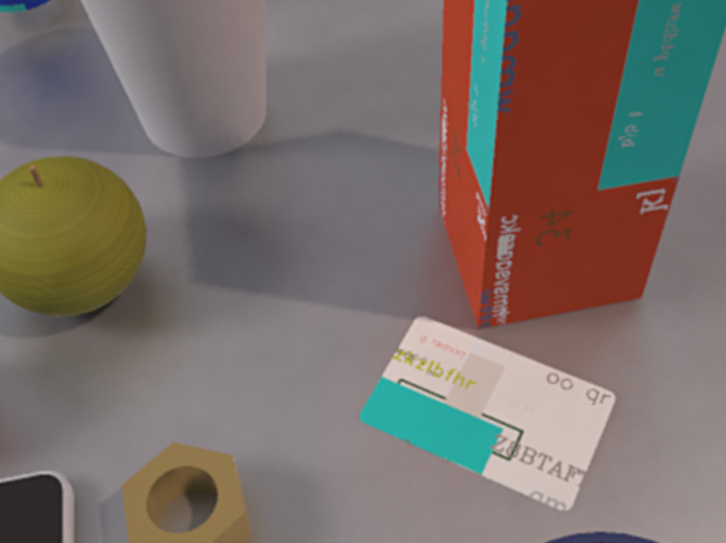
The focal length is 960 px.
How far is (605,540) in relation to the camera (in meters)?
0.26

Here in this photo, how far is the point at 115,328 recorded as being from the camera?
402 mm

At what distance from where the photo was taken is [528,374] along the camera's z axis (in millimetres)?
378

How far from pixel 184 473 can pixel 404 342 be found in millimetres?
101

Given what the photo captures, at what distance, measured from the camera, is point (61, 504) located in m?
0.35

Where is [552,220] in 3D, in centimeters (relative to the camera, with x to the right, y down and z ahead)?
(6.9, -1.8, 34.5)

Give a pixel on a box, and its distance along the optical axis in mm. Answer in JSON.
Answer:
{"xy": [578, 56], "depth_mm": 284}

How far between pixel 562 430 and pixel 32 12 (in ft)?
1.15

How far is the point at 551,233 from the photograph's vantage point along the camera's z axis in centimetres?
35.1

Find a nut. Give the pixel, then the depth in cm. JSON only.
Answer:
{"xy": [171, 484], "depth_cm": 34.8}

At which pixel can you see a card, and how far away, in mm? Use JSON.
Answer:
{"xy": [490, 412], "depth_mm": 369}

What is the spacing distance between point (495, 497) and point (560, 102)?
0.14 meters

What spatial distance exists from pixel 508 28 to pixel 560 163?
0.214 feet

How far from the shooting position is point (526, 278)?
37.0 cm

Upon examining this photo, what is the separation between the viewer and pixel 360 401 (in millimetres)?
376

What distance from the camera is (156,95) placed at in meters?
0.42

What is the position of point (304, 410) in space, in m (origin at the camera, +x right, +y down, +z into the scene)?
(-0.022, 0.054, 0.375)

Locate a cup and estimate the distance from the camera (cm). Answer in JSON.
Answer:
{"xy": [178, 20], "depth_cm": 38.3}
